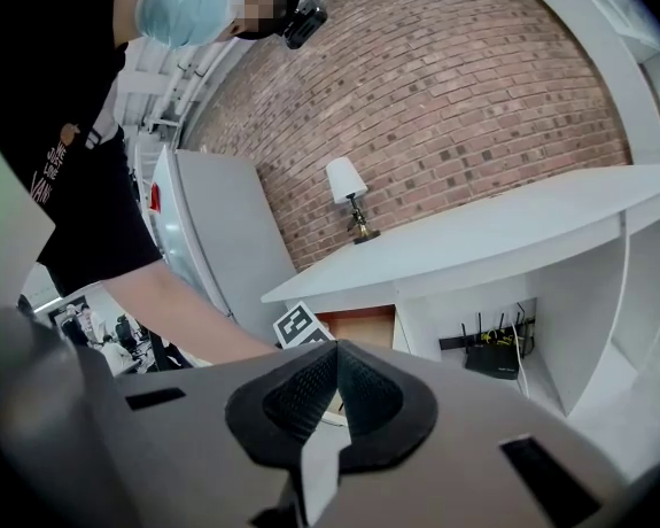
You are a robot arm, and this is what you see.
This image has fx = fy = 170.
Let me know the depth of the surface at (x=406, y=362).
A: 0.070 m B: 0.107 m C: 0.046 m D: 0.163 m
A
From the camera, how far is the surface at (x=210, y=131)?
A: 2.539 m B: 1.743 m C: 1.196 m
C
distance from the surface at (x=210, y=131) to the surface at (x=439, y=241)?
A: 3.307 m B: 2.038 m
B
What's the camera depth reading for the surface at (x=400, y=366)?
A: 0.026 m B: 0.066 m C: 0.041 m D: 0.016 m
B
